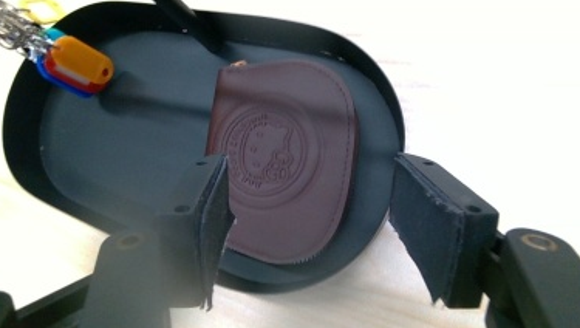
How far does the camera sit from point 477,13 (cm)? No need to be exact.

19 centimetres.

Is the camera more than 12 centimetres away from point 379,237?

Yep.

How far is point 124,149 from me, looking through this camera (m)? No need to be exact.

0.25 metres.

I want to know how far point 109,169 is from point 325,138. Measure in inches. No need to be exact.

7 inches.

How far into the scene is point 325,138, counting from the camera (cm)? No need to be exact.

17 centimetres.

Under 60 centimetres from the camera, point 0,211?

Yep.

